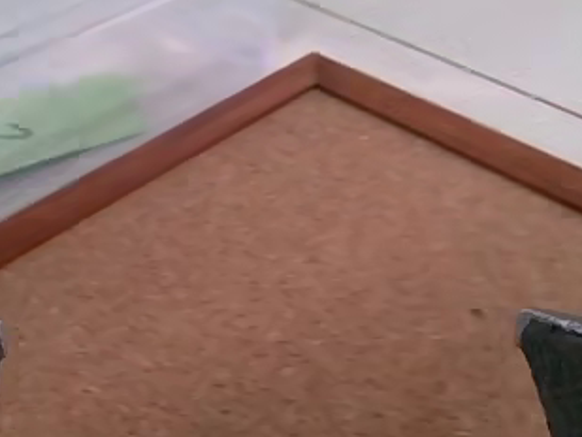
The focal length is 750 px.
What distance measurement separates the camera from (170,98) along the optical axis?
30.6 cm

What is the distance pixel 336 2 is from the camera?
1.198 feet

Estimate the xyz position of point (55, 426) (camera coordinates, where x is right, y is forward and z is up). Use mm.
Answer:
(-57, 172, -51)

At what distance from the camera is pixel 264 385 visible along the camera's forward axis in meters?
0.181

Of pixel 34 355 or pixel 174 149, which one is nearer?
pixel 34 355

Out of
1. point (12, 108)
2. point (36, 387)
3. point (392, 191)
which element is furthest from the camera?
point (12, 108)

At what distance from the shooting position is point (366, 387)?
18.0 centimetres

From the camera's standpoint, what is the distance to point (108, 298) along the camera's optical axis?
209 millimetres

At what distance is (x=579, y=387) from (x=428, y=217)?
143 millimetres

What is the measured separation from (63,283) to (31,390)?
0.042 meters

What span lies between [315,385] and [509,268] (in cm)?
6.7

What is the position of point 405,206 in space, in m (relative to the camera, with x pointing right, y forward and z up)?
(0.034, 0.236, 0.003)

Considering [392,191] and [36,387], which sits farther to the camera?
[392,191]

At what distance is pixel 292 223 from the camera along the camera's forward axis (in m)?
0.231

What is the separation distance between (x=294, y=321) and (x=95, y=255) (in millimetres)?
69

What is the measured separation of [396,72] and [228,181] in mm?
100

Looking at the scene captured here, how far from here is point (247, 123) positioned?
0.922ft

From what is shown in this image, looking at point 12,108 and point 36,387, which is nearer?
point 36,387

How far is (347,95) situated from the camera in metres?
0.295

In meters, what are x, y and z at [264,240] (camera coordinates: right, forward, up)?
(-0.008, 0.226, -0.007)

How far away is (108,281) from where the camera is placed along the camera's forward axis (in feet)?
0.705

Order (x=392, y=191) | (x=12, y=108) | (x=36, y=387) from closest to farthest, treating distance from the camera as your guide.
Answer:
(x=36, y=387) → (x=392, y=191) → (x=12, y=108)

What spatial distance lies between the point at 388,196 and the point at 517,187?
3.9 cm
